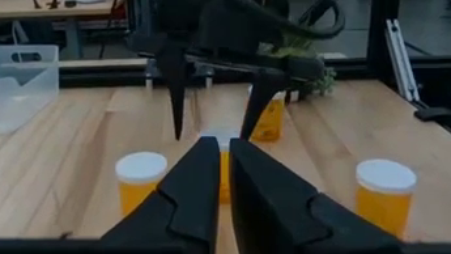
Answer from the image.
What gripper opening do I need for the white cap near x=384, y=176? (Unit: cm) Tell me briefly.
Just about 4.6 cm.
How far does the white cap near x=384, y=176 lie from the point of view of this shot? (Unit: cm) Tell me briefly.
It's roughly 34.2 cm from the lens.
